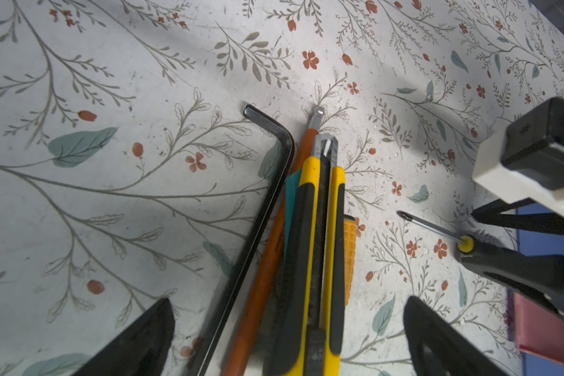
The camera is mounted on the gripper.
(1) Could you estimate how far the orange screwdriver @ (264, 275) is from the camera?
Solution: The orange screwdriver @ (264, 275) sits about 14.9 centimetres away.
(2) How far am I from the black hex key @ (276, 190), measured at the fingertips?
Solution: 8.3 centimetres.
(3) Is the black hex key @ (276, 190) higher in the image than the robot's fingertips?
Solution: Yes.
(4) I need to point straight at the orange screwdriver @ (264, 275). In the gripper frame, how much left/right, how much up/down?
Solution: In the end effector's frame, pointing the fingers straight at the orange screwdriver @ (264, 275) calls for a shift of 1.4 centimetres to the left and 3.2 centimetres down.
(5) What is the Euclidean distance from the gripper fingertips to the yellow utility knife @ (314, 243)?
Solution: It's 4.8 centimetres.
